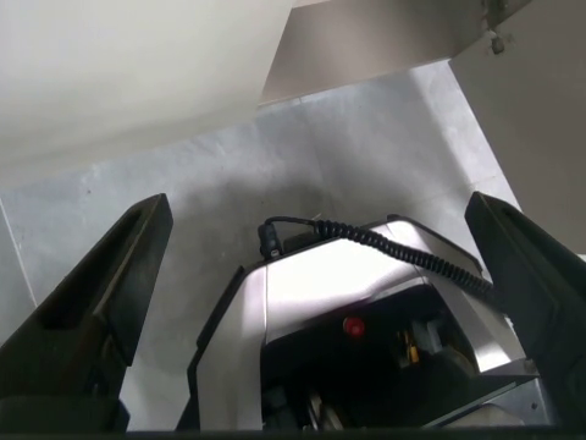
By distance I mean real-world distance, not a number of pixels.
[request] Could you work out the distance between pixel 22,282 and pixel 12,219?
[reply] 10.6 cm
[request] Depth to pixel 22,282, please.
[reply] 64.1 cm
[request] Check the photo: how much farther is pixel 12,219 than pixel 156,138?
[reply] 12.7 cm
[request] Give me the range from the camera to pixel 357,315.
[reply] 54.1 cm
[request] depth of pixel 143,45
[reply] 28.3 cm
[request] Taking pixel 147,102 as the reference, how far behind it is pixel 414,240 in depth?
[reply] 17.2 cm
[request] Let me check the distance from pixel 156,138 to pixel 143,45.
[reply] 24.9 cm
